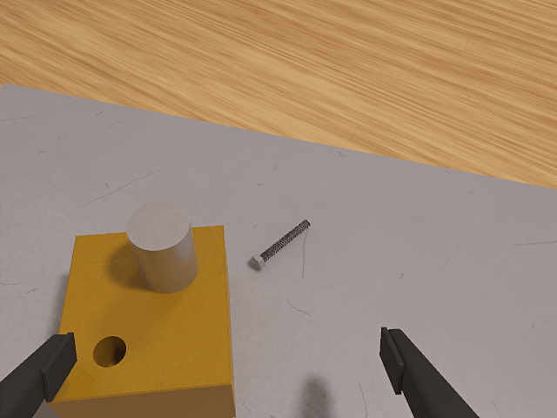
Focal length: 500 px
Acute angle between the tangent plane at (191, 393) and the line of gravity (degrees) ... 0
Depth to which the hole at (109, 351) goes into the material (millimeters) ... 17
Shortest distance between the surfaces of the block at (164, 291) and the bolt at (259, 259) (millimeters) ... 10
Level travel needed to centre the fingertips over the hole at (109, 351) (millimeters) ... 38
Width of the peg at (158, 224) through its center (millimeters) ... 20
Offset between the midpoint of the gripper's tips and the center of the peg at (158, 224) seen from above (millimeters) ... 39
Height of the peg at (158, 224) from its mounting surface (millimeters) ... 26
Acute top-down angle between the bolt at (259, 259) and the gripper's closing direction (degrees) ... 43
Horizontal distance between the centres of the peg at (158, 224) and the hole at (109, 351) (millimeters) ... 34
